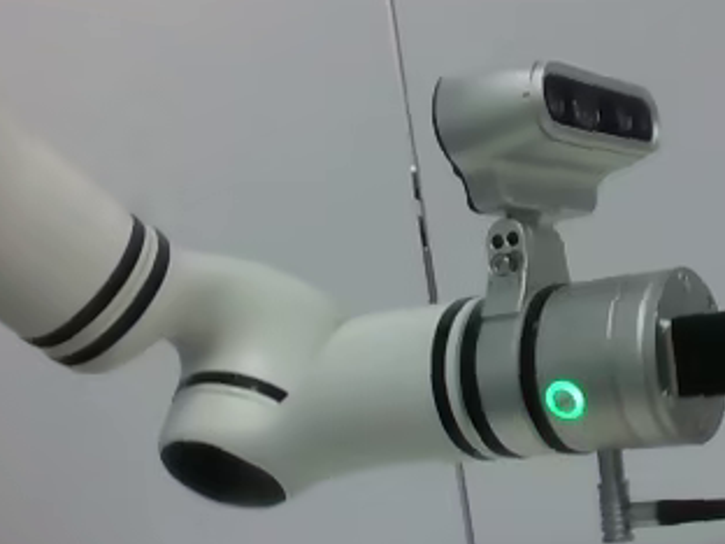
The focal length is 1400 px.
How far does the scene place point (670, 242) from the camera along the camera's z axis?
0.839 m

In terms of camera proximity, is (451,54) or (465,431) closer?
(465,431)

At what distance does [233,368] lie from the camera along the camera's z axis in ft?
1.836

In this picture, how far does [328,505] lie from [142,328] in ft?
1.009

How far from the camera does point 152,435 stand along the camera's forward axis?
32.33 inches

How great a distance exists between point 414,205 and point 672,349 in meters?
0.378

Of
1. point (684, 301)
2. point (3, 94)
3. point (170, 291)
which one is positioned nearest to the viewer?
point (684, 301)

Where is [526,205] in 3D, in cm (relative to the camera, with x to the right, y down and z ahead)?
(5.9, -2.4, 50.5)

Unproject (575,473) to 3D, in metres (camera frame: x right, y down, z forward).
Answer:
(0.129, 0.122, 0.844)

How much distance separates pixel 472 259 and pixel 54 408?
0.829ft

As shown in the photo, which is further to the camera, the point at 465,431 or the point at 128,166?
the point at 128,166

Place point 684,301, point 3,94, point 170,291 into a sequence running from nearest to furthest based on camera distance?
point 684,301 < point 170,291 < point 3,94

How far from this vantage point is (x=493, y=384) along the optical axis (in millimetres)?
494

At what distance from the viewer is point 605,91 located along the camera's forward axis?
507mm

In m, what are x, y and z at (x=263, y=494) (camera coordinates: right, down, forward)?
(-0.040, 0.089, 0.568)

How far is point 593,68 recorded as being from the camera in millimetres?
830

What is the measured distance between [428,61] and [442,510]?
266 millimetres

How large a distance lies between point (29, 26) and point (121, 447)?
23.9 centimetres

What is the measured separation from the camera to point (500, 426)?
497 mm

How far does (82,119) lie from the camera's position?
0.808 metres

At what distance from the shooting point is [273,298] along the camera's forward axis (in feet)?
1.867

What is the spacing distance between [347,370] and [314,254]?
0.288 meters

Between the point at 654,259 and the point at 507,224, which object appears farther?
the point at 654,259
